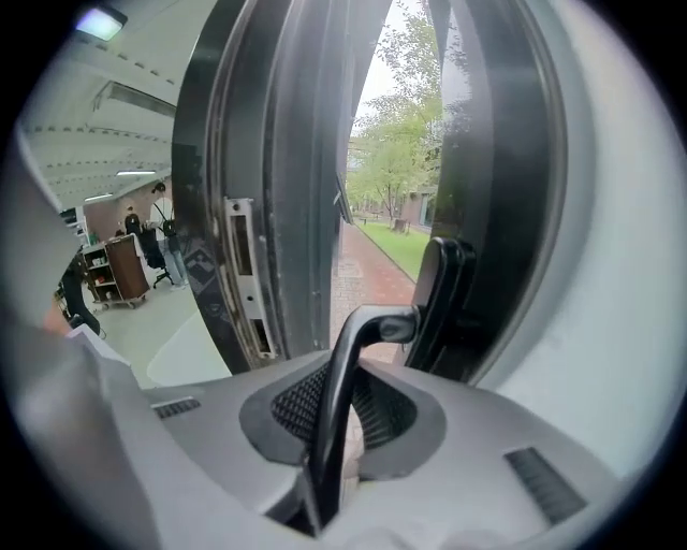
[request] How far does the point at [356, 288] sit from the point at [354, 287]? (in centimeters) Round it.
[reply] Around 4cm, point to point.
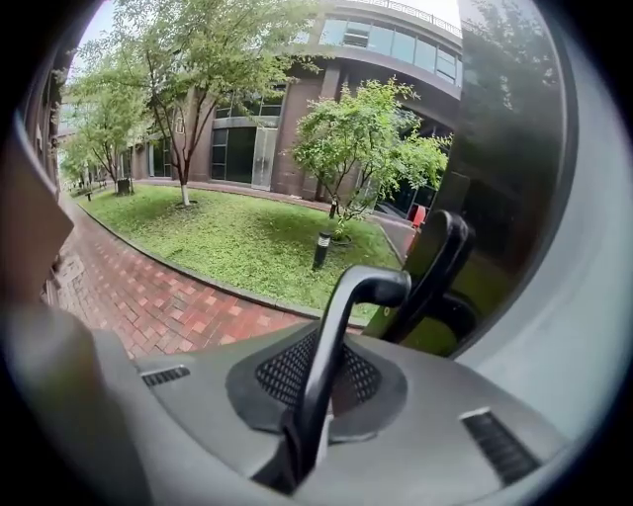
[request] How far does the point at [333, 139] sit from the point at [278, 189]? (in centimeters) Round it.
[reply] Around 462cm, point to point.
